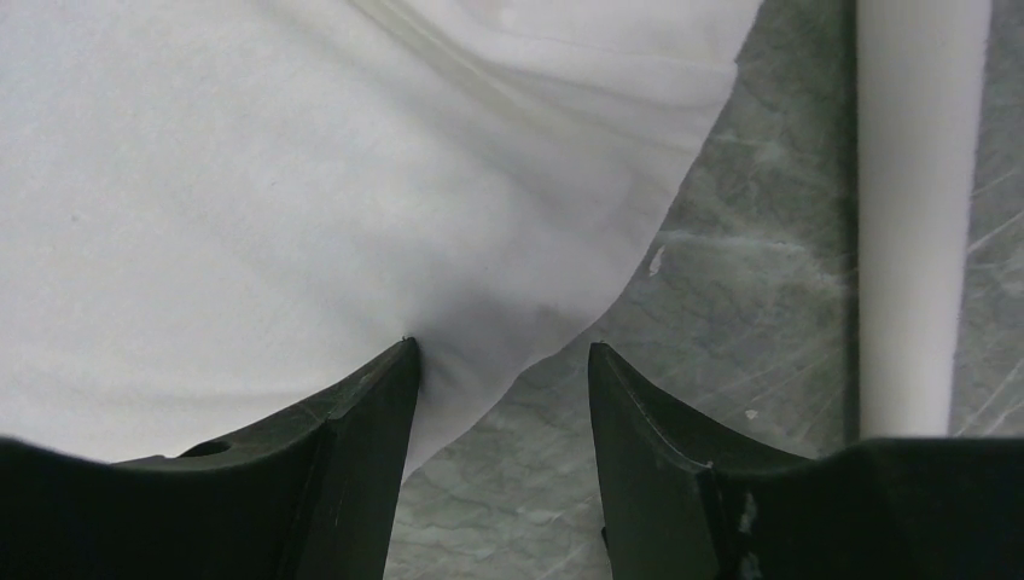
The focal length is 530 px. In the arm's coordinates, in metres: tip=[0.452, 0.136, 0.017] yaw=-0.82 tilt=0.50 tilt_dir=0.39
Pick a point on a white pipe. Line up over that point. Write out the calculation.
White pipe: at (923, 36)
Where the gripper would land: (497, 340)
Gap right in the picture ≈ 0.100 m
Gap up in the picture ≈ 0.082 m
Picture right, in the arm's axes = (cos(yaw), sin(yaw)) = (cos(-0.82), sin(-0.82)) = (0.682, -0.731)
Picture up, in the arm's axes = (-sin(yaw), cos(yaw)) = (0.731, 0.682)
Move = gap right × picture right + gap up × picture up = 0.100 × (0.682, -0.731) + 0.082 × (0.731, 0.682) = (0.128, -0.017) m
Goal = tip + move = (0.452, 0.136) + (0.128, -0.017) = (0.580, 0.119) m
Length of the move = √(0.128² + (-0.017)²) = 0.129 m
Lined up before the move (within 0.02 m)? 0.129 ≥ 0.02, so no
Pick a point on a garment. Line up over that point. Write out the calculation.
Garment: at (318, 178)
Where the gripper would land: (497, 340)
Gap right in the picture ≈ -0.043 m
Gap up in the picture ≈ 0.050 m
Picture right, in the arm's axes = (cos(yaw), sin(yaw)) = (cos(-0.82), sin(-0.82)) = (0.682, -0.731)
Picture up, in the arm's axes = (-sin(yaw), cos(yaw)) = (0.731, 0.682)
Move = gap right × picture right + gap up × picture up = -0.043 × (0.682, -0.731) + 0.050 × (0.731, 0.682) = (0.007, 0.066) m
Goal = tip + move = (0.452, 0.136) + (0.007, 0.066) = (0.459, 0.202) m
Length of the move = √(0.007² + 0.066²) = 0.066 m
Lined up before the move (within 0.02 m)? 0.066 ≥ 0.02, so no
